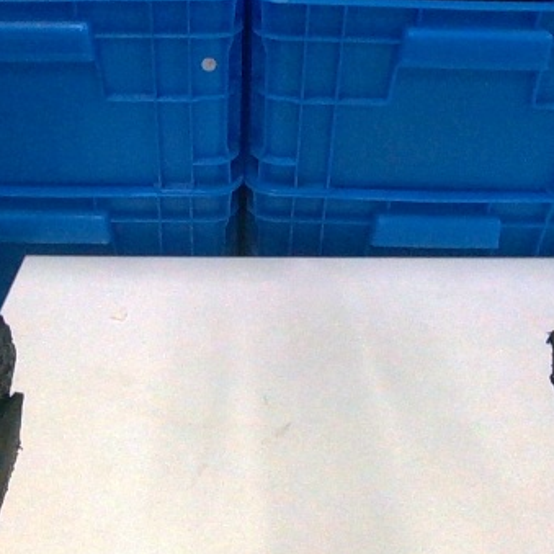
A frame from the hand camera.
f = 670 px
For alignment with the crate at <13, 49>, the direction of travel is left.
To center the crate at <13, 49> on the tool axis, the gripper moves 0.159 m to the left and 0.077 m down.
